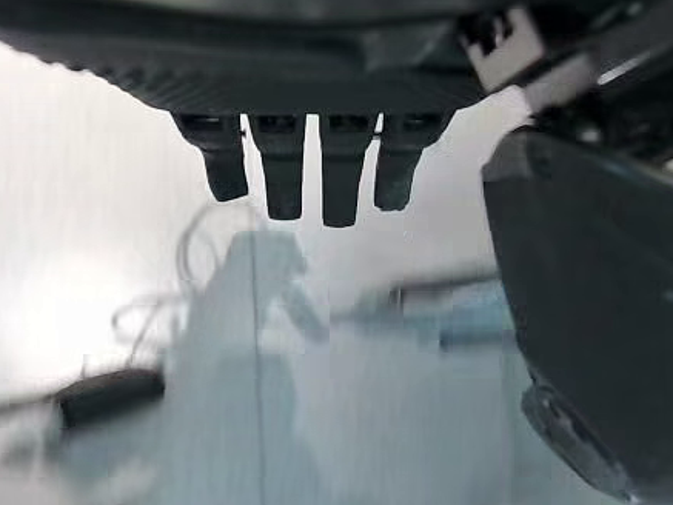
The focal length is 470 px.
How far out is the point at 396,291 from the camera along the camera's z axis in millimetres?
643

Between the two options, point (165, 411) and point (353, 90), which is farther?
point (165, 411)

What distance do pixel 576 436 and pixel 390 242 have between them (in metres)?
0.576

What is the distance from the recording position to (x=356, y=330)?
2.017ft

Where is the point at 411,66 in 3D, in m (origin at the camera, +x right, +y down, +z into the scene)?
(0.010, -0.026, 0.066)

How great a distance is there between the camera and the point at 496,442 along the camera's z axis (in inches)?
26.03

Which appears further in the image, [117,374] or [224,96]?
[117,374]

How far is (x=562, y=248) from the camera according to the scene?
0.208 feet

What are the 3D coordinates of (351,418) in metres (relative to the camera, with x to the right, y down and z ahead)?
(0.020, 0.213, 0.595)

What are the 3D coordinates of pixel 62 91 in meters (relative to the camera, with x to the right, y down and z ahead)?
(-0.330, -0.193, 0.565)

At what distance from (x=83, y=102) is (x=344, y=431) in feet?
1.675

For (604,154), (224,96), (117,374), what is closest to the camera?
(604,154)

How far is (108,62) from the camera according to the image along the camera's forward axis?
62 millimetres

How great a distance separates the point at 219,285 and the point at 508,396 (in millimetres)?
445

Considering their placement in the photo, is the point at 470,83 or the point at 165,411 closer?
the point at 470,83

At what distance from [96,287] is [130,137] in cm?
17.9

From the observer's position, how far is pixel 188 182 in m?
0.568

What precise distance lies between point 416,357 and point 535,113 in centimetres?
60.2

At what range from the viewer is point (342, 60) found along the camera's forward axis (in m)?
0.062

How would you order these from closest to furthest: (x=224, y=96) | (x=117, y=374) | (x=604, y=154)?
(x=604, y=154) → (x=224, y=96) → (x=117, y=374)

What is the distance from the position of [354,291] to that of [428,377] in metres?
0.160

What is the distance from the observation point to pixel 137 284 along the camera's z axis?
53.3cm

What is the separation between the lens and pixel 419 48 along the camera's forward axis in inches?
2.38
